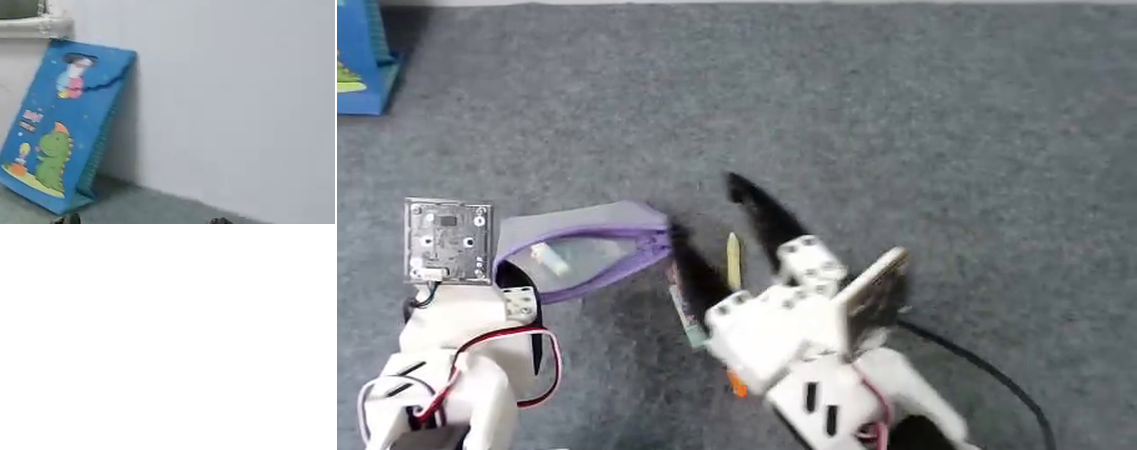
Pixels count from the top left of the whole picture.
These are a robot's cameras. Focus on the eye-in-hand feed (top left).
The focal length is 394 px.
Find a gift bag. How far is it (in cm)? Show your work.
Location: (62, 124)
Edge pixels: (36, 203), (86, 44)
Span in pixels = sqrt((86 - 36)^2 + (203 - 44)^2) = 167 px
True span: about 26.6 cm
Distance = focal length * true span / span in pixels = 394 * 26.6 / 167 = 62.8 cm
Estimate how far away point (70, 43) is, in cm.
66.8
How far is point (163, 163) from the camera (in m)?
0.607
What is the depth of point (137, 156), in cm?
64.0
